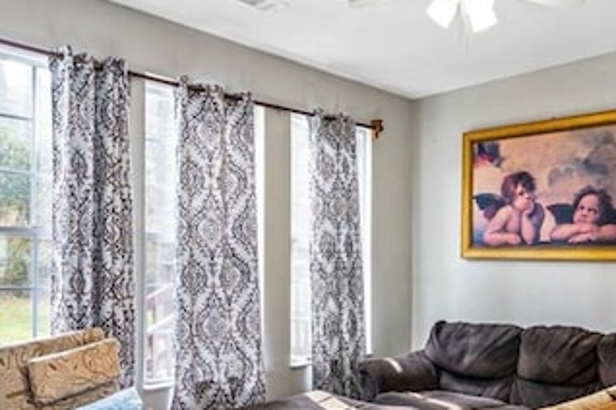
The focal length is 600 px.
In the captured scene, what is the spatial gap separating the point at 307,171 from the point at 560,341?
2.16 meters

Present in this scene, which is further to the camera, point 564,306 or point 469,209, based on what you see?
point 469,209

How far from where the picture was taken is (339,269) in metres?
4.45

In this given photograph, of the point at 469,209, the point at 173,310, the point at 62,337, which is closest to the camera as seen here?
the point at 62,337

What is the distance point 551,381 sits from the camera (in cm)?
354

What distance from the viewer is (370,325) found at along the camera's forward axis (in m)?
4.77

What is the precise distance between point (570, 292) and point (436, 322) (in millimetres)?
1212

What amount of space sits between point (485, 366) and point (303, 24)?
8.19ft

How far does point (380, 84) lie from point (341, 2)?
4.89ft

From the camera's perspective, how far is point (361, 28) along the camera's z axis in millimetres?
3779

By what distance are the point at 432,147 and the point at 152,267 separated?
247cm

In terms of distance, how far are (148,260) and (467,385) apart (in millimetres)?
2254

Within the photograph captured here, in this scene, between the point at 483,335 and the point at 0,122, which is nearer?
the point at 0,122

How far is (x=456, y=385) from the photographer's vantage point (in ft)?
13.5

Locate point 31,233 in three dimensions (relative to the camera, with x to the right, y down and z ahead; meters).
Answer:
(-1.36, 0.17, 3.44)

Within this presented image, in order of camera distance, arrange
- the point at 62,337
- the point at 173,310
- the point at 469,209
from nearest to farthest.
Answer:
the point at 62,337 → the point at 173,310 → the point at 469,209

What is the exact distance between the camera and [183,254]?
12.3 feet

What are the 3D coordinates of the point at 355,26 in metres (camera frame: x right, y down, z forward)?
(0.31, -1.05, 3.76)

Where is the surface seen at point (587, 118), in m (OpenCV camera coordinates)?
(1.89, -0.59, 3.87)

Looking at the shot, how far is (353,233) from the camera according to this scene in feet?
15.0

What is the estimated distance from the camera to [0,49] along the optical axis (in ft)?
11.1

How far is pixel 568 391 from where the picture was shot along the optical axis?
3457mm
